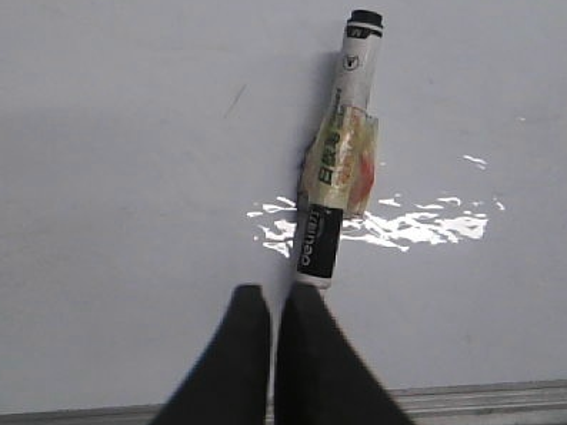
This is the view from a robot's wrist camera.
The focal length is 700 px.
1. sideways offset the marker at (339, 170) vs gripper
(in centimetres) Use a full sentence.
With respect to the gripper tips, the lateral displacement of the marker at (339, 170) is 3 centimetres to the right.
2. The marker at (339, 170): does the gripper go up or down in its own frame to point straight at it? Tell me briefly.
Go down.
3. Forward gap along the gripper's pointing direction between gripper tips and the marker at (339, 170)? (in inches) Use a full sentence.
For the fingertips to be even with the marker at (339, 170), the arm must advance 6 inches.
